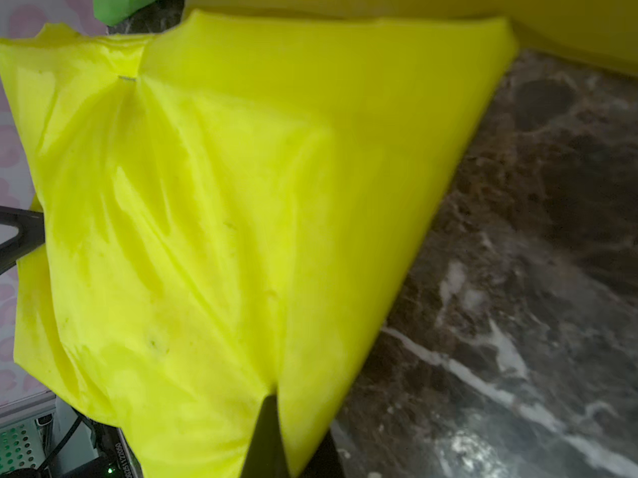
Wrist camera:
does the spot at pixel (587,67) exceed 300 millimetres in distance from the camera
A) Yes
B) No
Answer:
B
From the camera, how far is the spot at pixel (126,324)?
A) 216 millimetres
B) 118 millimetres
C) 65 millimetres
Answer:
B
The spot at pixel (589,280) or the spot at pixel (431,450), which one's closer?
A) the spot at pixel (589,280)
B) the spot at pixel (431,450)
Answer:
A
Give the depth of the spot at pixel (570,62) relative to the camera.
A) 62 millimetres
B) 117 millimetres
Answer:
B
